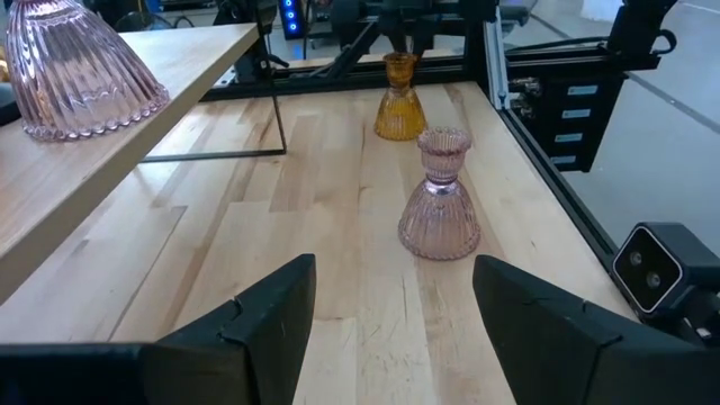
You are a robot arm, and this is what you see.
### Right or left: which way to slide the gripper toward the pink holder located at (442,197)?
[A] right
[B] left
[A]

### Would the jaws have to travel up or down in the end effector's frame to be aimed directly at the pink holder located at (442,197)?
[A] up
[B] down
[B]

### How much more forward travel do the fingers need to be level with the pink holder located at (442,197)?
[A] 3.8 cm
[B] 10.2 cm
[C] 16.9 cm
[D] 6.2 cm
[C]

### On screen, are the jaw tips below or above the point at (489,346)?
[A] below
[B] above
[B]

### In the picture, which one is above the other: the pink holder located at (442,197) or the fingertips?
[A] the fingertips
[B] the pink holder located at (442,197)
[B]

